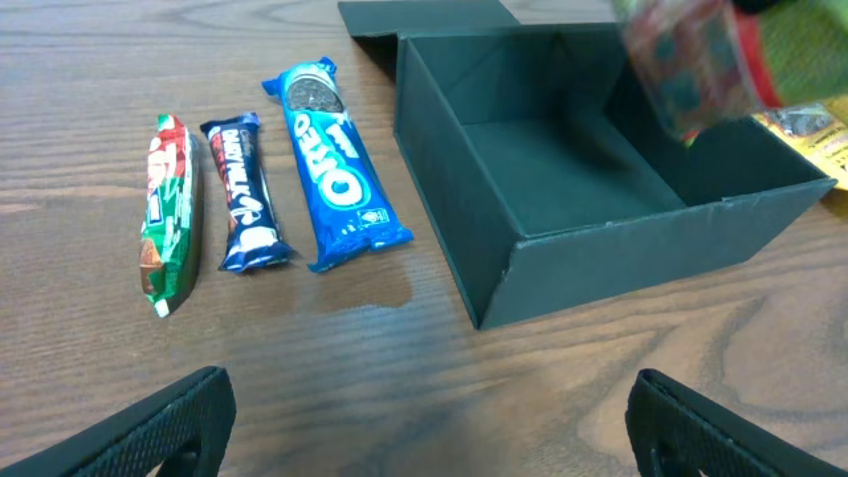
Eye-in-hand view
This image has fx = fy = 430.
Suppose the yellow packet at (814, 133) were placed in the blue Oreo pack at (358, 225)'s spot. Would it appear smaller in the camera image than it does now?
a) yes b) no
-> b
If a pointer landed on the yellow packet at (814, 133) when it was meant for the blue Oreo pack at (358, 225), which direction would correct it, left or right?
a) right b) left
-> b
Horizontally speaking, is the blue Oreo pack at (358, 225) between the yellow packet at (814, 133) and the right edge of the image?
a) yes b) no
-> b
